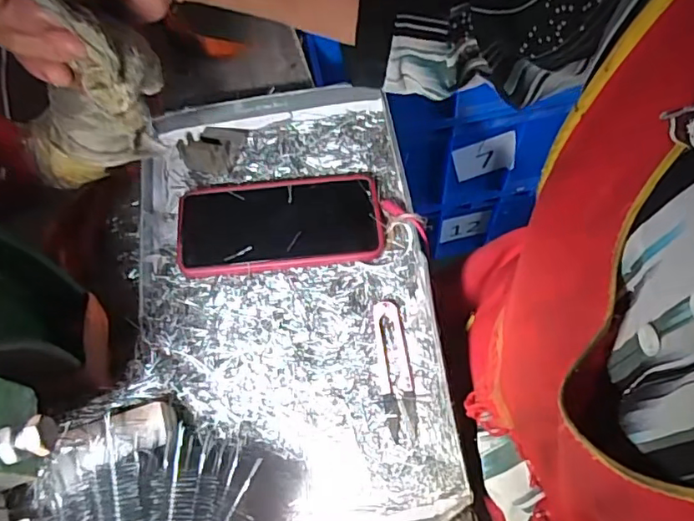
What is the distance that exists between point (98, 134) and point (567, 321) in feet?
0.876

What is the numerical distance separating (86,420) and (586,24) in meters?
0.361

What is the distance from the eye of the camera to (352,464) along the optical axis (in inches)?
14.77

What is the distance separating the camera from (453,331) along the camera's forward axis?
47.5 cm

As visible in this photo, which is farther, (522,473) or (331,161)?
(331,161)

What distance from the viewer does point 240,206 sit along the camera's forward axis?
1.477 feet

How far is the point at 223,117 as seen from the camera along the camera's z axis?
0.493 meters

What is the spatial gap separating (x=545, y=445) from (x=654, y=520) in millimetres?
82

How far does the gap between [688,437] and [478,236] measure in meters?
0.963

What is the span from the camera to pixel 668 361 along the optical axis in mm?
198

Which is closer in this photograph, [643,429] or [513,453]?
[643,429]

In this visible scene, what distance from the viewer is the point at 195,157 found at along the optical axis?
0.475 m

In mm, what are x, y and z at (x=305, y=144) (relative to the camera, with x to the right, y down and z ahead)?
(-37, -104, 491)

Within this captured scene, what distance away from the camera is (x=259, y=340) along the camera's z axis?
40.5cm

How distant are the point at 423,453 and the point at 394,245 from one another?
0.533 ft

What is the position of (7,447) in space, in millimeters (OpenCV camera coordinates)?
(-128, 71, 211)

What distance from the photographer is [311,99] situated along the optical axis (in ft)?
1.605

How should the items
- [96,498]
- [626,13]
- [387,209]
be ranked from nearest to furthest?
[626,13], [96,498], [387,209]

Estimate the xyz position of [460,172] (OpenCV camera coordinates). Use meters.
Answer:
(0.189, -0.146, 0.899)

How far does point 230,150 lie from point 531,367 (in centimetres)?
32.5

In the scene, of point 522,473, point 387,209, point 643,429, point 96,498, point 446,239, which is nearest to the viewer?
point 643,429

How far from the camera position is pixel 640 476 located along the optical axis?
193mm

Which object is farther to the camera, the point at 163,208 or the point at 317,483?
the point at 163,208
